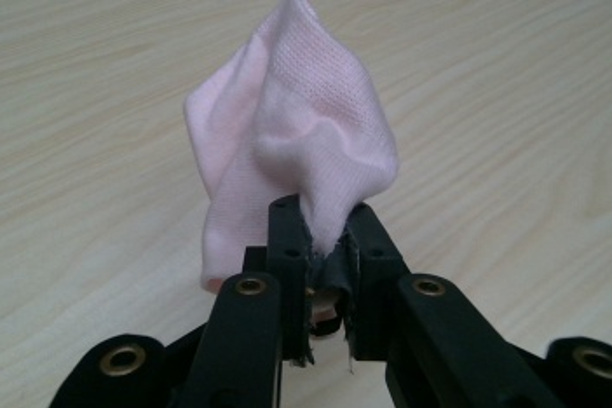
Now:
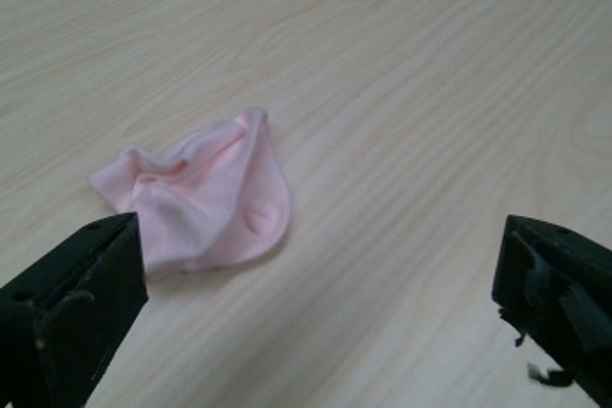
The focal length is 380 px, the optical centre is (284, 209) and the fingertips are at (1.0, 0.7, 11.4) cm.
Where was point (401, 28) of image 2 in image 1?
[485, 24]
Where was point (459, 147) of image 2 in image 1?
[526, 127]
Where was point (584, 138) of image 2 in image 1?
out of view
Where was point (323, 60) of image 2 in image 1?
[410, 41]
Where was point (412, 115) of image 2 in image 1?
[485, 96]
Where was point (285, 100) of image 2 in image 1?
[374, 68]
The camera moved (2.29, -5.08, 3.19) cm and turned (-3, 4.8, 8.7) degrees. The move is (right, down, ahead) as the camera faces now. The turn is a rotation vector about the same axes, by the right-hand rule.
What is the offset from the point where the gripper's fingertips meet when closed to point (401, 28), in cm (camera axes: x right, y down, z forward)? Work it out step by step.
Match in image 1: (485, 24)
Lens distortion: small
Corrected for the turn = (485, 24) rotated by (3, -4.8, -8.7) degrees = (420, -20)
Disparity in y = -20 - 28 = -48 px
Pixels from centre = -20 - 209 = -229 px
Depth = (focal length · move down - pixels from centre · move ahead) / disparity = (380 · (-5.08) - (-229) · 3.19) / (-48) = (-1930.4 - (-730.51)) / (-48) = -1199.89 / (-48) = 25.0 cm
Right of the camera = (x - centre x) · depth / focal length = (401 - 284) · 25.0 / 380 = 7.7 cm
Down from the camera = (y - centre y) · depth / focal length = (28 - 209) · 25.0 / 380 = -11.9 cm
From the fingertips = (right, down, depth) - fingertips = (7.7, -11.9, 25.0) - (1.0, 0.7, 11.4) = (6.7, -12.6, 13.6) cm
Is that point where the fingertips would close? no
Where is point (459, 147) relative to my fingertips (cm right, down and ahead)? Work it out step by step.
Match in image 1: (526, 127)
Lens distortion: small
Corrected for the turn = (526, 127) rotated by (3, -4.8, -8.7) degrees = (471, 78)
Disparity in y = 78 - 147 = -69 px
Pixels from centre = 78 - 209 = -131 px
Depth = (focal length · move down - pixels from centre · move ahead) / disparity = (380 · (-5.08) - (-131) · 3.19) / (-69) = (-1930.4 - (-417.89)) / (-69) = -1512.51 / (-69) = 21.9 cm
Right of the camera = (x - centre x) · depth / focal length = (459 - 284) · 21.9 / 380 = 10.1 cm
Down from the camera = (y - centre y) · depth / focal length = (147 - 209) · 21.9 / 380 = -3.6 cm
From the fingertips = (right, down, depth) - fingertips = (10.1, -3.6, 21.9) - (1.0, 0.7, 11.4) = (9.1, -4.3, 10.5) cm
Is that point where the fingertips would close? no
